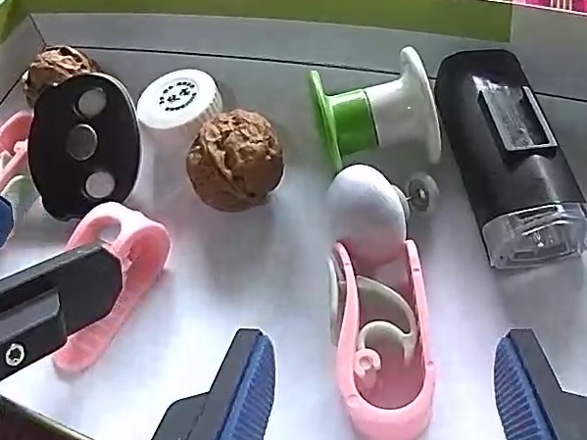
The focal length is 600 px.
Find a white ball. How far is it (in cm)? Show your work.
Pixel: (364, 207)
Edges: (343, 168), (388, 259)
Span in pixels = sqrt((388 - 343)**2 + (259 - 168)**2) = 102 px
Actual span ~ 2.5 cm
Depth = focal length * actual span / span in pixels = 600 * 2.5 / 102 = 14.7 cm
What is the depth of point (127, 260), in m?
0.150
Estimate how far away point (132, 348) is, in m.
0.151
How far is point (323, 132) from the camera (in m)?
0.160
